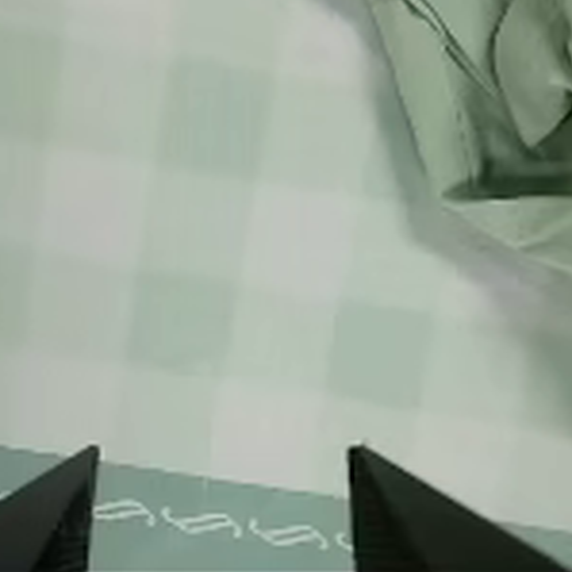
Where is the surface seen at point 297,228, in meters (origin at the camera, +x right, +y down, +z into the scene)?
(0.004, -0.023, 0.351)

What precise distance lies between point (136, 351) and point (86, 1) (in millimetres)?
136

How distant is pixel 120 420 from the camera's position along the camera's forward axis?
0.35 metres

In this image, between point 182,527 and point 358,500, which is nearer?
point 358,500

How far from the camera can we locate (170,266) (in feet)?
1.14

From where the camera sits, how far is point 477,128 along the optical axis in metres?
0.35

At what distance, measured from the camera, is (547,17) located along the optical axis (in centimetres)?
32.5

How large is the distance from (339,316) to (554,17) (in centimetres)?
13.5

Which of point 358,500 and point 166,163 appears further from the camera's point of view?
point 166,163

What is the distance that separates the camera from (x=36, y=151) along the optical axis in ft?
1.09

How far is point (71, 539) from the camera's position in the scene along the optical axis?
0.540ft

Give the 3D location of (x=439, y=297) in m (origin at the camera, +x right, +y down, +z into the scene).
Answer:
(0.062, 0.005, 0.364)

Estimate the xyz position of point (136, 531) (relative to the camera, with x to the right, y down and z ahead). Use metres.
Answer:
(-0.062, 0.102, 0.359)

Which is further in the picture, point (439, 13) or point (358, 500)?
point (439, 13)

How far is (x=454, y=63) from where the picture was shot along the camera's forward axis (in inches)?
13.58

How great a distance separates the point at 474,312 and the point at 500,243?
1.18 inches

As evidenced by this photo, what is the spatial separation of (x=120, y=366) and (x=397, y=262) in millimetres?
119

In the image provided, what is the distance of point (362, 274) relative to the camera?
1.174 feet

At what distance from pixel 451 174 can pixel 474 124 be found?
0.069 feet

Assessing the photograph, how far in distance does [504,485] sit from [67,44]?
0.831 feet

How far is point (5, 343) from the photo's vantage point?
1.122ft
